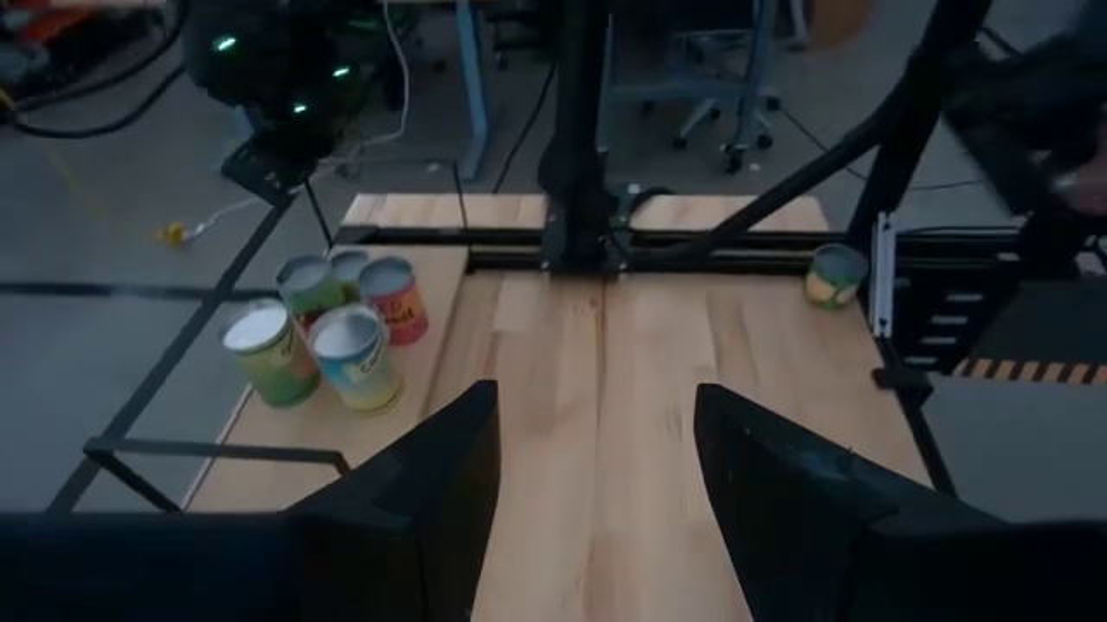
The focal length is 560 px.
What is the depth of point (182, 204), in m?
2.523
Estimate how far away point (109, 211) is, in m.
2.505
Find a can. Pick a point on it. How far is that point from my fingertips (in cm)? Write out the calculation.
Where the fingertips would meet: at (609, 414), depth ~ 11.0 cm
Can: at (260, 336), depth ~ 54.8 cm
Forward = object depth - fingertip depth = 54.8 - 11.0 = 43.8 cm
Right of the fingertips ~ -30.2 cm
Down from the fingertips ~ 0.1 cm
Total distance = sqrt(forward**2 + right**2 + down**2) = sqrt(43.8**2 + (-30.2)**2 + 0.1**2) = 53.2 cm
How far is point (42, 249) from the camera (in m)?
2.334
